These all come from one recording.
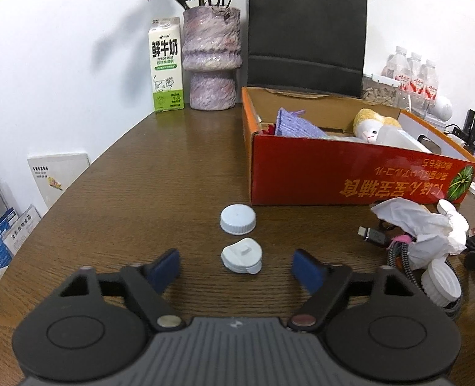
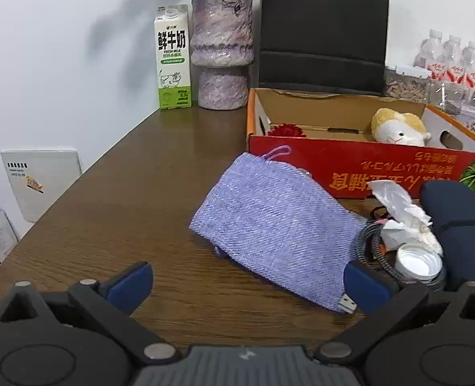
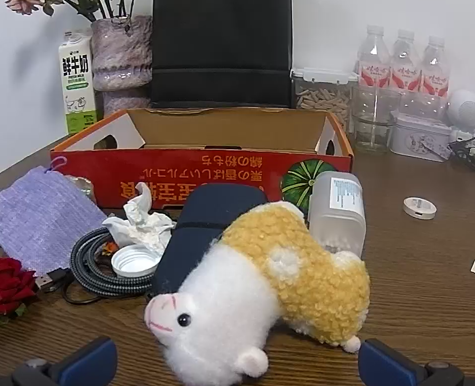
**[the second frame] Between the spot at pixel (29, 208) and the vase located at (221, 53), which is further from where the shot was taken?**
The spot at pixel (29, 208)

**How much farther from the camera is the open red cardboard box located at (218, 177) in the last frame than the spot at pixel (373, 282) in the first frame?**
11.8 inches

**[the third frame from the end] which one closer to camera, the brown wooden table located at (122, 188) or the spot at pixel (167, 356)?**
The spot at pixel (167, 356)

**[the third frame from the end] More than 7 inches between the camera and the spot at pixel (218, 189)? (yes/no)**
Yes

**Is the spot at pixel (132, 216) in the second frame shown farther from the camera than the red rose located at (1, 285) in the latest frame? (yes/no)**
Yes

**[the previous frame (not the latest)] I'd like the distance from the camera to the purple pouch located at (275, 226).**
9.2 inches

